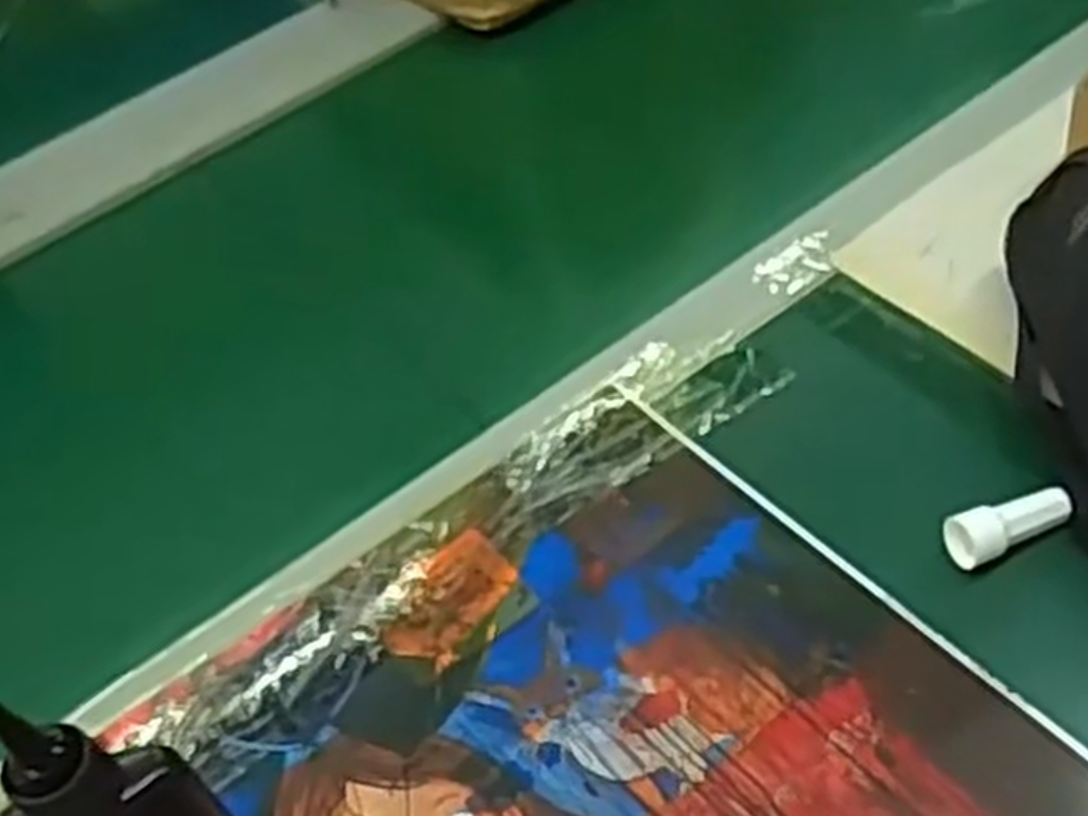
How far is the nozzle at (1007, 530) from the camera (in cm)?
50.1
